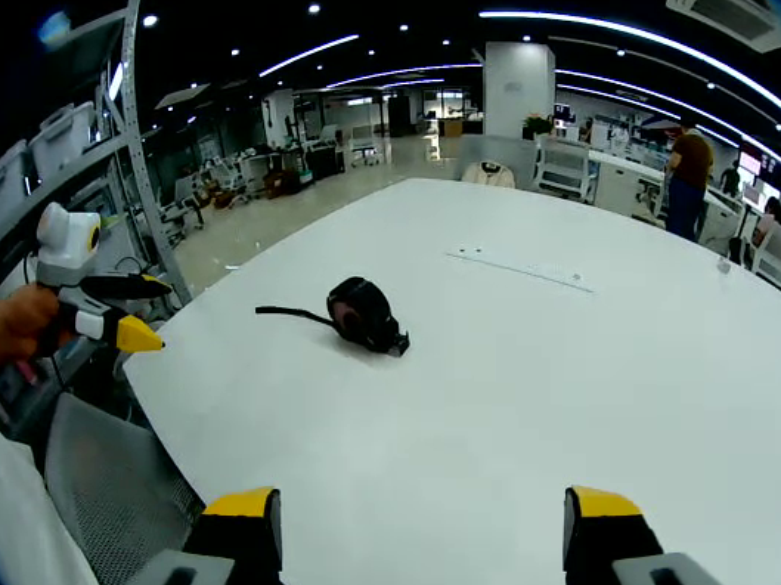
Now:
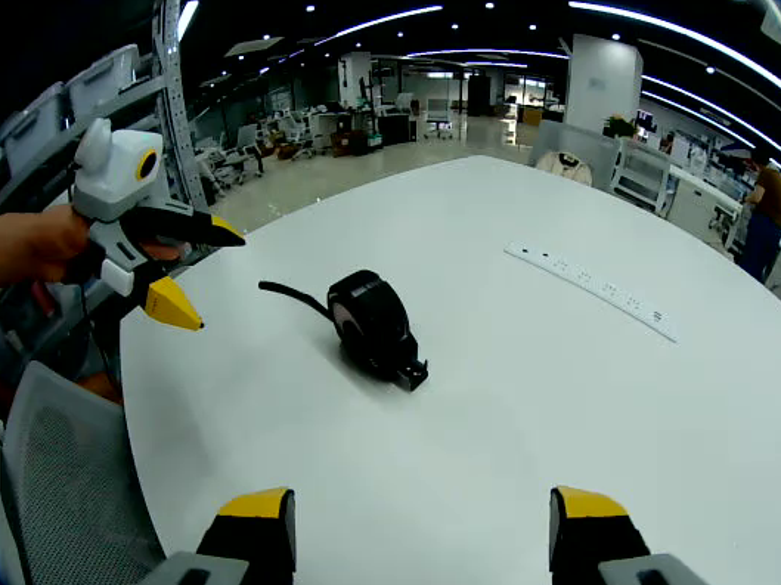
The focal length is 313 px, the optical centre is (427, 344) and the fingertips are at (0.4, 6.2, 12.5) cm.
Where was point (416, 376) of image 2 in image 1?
[402, 344]
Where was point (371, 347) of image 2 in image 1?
[367, 329]
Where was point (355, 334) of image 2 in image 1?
[353, 323]
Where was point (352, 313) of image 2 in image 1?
[351, 306]
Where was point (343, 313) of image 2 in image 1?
[342, 309]
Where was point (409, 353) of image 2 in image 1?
[393, 330]
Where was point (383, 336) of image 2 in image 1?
[374, 319]
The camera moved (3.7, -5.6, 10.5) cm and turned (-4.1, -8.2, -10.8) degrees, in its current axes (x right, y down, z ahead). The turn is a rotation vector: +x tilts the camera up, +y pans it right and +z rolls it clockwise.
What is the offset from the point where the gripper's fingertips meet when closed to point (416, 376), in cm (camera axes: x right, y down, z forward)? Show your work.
Match in image 1: (402, 344)
Lens distortion: small
With the camera's turn undone = (402, 344) rotated by (4.1, 8.2, 10.8) degrees = (449, 321)
Parallax in y = 321 − 376 = -55 px
Pixels from centre = 321 − 344 = -23 px
Depth = (focal length × move down − pixels from centre × move ahead) ÷ parallax = (313 × (-5.6) − (-23) × 10.5) ÷ (-55) = (-1752.8 − (-241.5)) ÷ (-55) = -1511.3 ÷ (-55) = 27.5 cm
Right of the camera = (x − centre x) × depth ÷ focal length = (416 − 427) × 27.5 ÷ 313 = -1.0 cm
Down from the camera = (y − centre y) × depth ÷ focal length = (376 − 344) × 27.5 ÷ 313 = 2.8 cm
Offset = (right, down, depth) − fingertips = (-1.0, 2.8, 27.5) − (0.4, 6.2, 12.5) = (-1.4, -3.4, 15.0) cm
If I closed now, would that point be between the fingertips? no
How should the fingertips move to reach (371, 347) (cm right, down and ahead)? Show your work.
Match in image 1: (367, 329)
Lens distortion: small
With the camera's turn undone = (367, 329) rotated by (4.1, 8.2, 10.8) degrees = (418, 300)
Parallax in x = 418 − 371 = 47 px
Pixels from centre = 418 − 427 = -9 px
Depth = (focal length × move right − pixels from centre × move ahead) ÷ parallax = (313 × 3.7 − (-9) × 10.5) ÷ 47 = (1158.1 − (-94.5)) ÷ 47 = 1252.6 ÷ 47 = 26.7 cm
Right of the camera = (x − centre x) × depth ÷ focal length = (371 − 427) × 26.7 ÷ 313 = -4.8 cm
Down from the camera = (y − centre y) × depth ÷ focal length = (347 − 344) × 26.7 ÷ 313 = 0.3 cm
Offset = (right, down, depth) − fingertips = (-4.8, 0.3, 26.7) − (0.4, 6.2, 12.5) = (-5.2, -5.9, 14.2) cm
If I closed now, would that point be between the fingertips? no
